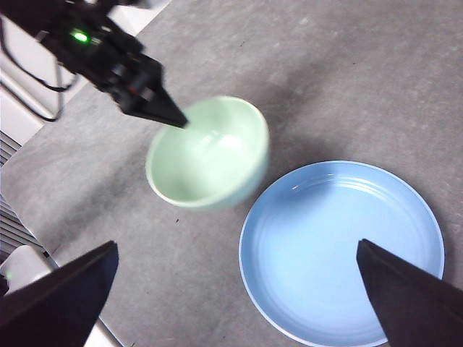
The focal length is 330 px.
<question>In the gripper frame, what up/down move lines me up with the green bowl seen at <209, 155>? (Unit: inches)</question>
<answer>Go 2.2 inches down.</answer>
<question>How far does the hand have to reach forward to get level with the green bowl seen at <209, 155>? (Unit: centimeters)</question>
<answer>Still 28.9 centimeters.</answer>
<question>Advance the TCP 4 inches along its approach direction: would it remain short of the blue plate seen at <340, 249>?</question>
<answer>yes</answer>
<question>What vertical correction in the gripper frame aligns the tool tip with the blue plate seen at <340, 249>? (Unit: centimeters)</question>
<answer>Shift 13.0 centimeters down.</answer>
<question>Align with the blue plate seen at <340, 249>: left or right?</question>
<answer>Right, as far as I can tell.</answer>
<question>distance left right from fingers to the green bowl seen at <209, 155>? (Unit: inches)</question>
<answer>Just about 1.4 inches to the left.</answer>
